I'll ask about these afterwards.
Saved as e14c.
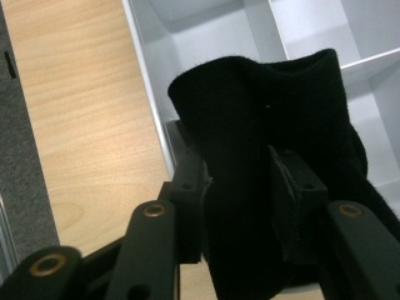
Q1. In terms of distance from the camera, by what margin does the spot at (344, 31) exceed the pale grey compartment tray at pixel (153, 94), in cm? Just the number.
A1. 7.8

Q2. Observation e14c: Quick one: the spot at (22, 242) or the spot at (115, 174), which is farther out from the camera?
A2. spot at (22, 242)

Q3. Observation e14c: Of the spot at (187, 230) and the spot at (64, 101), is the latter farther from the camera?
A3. Yes.

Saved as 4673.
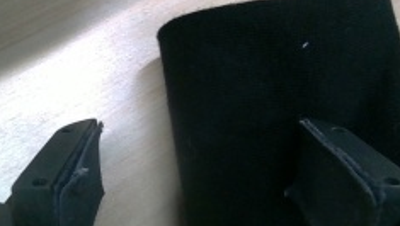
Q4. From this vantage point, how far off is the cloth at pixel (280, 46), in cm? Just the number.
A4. 9.9

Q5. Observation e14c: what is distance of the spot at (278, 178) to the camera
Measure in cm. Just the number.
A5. 8.6

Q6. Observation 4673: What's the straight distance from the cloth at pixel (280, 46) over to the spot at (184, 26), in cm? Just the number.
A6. 2.5

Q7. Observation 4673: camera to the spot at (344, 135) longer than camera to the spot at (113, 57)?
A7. No.

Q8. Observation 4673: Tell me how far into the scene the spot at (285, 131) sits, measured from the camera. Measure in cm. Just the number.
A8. 10.2

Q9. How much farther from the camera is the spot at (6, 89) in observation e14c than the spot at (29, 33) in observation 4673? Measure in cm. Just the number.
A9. 91.2

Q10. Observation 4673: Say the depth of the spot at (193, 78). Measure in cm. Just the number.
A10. 9.9

